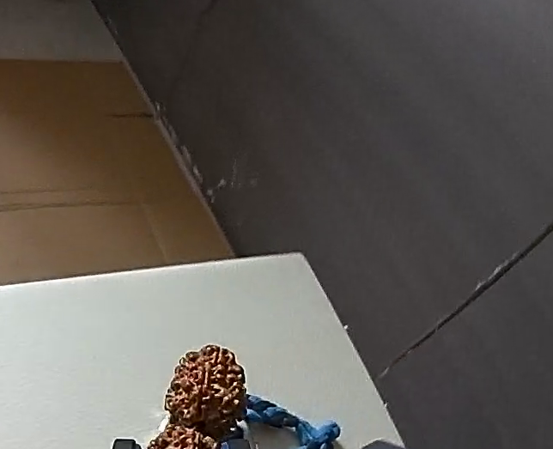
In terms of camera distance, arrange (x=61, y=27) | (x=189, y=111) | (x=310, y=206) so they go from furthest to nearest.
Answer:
(x=61, y=27), (x=189, y=111), (x=310, y=206)

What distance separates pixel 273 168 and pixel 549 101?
1.570 ft

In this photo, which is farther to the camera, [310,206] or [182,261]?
[182,261]

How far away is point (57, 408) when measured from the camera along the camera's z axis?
0.208 meters

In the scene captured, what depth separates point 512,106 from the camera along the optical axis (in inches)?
22.63

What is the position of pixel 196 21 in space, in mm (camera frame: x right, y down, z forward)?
(-149, -429, 1040)

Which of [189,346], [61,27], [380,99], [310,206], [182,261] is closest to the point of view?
[189,346]

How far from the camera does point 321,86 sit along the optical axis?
80.1 cm

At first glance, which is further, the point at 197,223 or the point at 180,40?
the point at 180,40

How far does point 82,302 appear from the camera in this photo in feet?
0.823

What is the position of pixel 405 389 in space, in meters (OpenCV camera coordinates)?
(0.185, 0.220, 0.696)

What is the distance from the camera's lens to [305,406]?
10.78 inches

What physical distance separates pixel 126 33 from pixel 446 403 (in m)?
1.138

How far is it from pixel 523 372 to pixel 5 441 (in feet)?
1.851

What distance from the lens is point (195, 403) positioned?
0.122 metres

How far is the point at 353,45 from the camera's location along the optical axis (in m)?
0.748

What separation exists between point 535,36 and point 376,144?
0.908 feet

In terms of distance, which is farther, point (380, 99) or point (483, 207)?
point (380, 99)

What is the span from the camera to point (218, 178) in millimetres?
1013

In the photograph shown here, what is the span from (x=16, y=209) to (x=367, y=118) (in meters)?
0.578

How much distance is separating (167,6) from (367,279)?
2.560 ft

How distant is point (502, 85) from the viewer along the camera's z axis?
1.907 ft

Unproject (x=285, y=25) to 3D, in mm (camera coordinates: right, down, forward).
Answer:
(26, -336, 851)
